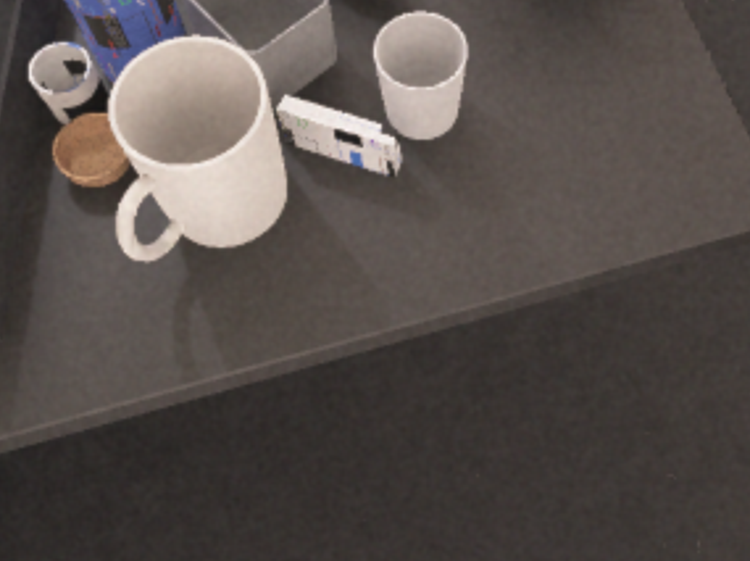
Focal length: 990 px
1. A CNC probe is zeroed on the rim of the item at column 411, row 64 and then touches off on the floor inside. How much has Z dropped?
7 centimeters
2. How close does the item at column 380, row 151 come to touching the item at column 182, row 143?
1 centimeter
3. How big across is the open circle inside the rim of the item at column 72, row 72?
4 centimeters
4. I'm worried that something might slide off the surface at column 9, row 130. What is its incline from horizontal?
88°
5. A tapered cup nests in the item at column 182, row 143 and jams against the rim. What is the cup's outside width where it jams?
8 centimeters
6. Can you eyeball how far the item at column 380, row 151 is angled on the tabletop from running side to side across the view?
21°
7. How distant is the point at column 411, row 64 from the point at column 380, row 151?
8 centimeters
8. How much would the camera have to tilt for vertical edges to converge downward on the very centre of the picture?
22°
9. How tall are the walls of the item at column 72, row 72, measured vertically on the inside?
4 centimeters
